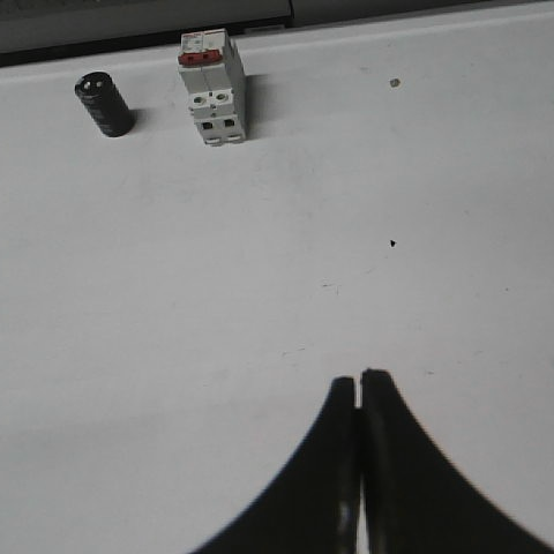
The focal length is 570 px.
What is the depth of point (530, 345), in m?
0.36
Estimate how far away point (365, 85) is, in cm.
50.0
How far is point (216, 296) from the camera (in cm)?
40.2
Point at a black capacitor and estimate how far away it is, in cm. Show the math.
Pixel: (97, 91)
Edge pixels: (89, 113), (120, 95)
Apparent size = √((120 - 89)² + (113 - 95)²) = 36 px
Physical size ≈ 2.9 cm
Distance from the camera = focal length × physical size / apparent size = 570 × 2.9 / 36 = 45.9 cm
